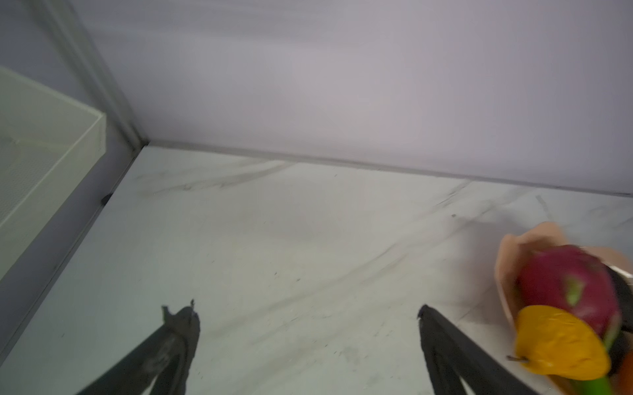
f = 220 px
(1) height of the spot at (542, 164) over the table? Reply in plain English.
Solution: Measured up from the table, the spot at (542, 164) is at 60 mm.
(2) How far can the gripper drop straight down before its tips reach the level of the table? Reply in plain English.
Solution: To bring its tips level with the table, the hand must descend 240 mm.
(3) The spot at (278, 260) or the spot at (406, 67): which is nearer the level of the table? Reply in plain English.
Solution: Of the spot at (278, 260) and the spot at (406, 67), the spot at (278, 260) is lower.
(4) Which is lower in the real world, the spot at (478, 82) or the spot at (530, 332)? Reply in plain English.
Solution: Of the spot at (478, 82) and the spot at (530, 332), the spot at (530, 332) is lower.
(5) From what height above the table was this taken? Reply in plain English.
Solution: The lens's height over the table is 346 mm.
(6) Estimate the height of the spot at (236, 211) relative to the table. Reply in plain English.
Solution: Relative to the table, the height of the spot at (236, 211) is 0 mm.
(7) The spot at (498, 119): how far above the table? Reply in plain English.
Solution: Relative to the table, the height of the spot at (498, 119) is 139 mm.
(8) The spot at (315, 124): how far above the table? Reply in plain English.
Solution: The spot at (315, 124) is 87 mm above the table.
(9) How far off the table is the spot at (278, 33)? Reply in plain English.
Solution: Measured up from the table, the spot at (278, 33) is at 223 mm.
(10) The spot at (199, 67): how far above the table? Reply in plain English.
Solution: Measured up from the table, the spot at (199, 67) is at 164 mm.
